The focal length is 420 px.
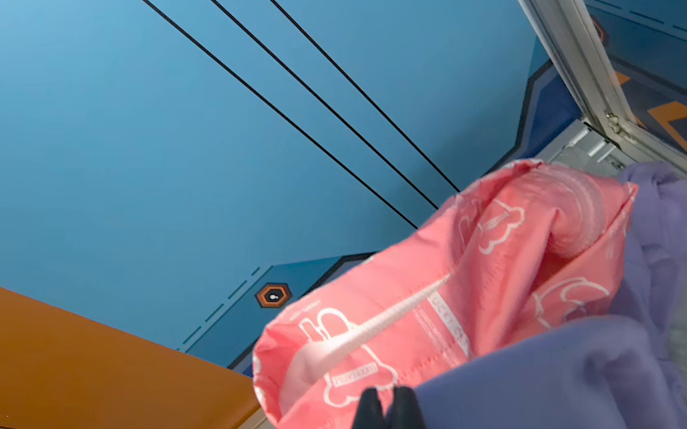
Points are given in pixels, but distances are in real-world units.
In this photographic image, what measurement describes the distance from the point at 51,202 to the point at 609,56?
0.579 m

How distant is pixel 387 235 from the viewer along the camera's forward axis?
1.814 feet

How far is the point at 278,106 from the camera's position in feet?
1.386

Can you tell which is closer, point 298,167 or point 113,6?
point 113,6

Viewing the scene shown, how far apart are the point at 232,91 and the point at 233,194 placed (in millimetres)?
112

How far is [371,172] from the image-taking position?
1.607ft

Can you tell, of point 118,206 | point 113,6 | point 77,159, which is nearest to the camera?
point 113,6

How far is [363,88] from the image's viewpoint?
1.400ft

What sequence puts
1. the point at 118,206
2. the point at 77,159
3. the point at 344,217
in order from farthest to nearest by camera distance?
the point at 344,217 > the point at 118,206 > the point at 77,159

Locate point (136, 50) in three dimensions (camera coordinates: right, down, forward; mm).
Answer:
(-176, -134, 369)

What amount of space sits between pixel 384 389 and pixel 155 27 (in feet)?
1.087

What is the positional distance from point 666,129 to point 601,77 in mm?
86

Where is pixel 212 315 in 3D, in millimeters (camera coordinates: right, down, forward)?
(-161, 116, 566)

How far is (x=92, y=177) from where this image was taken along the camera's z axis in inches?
16.92

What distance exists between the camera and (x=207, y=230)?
1.614 ft

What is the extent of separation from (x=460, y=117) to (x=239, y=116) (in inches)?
9.61

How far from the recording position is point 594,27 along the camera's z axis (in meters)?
0.382

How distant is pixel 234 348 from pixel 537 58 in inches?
20.65

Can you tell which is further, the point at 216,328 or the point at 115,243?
the point at 216,328

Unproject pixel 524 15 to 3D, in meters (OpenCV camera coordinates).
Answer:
(0.194, -0.200, 0.412)

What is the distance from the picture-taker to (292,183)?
1.568 ft

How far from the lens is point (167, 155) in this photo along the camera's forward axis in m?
0.431

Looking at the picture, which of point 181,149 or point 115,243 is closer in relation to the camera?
point 181,149
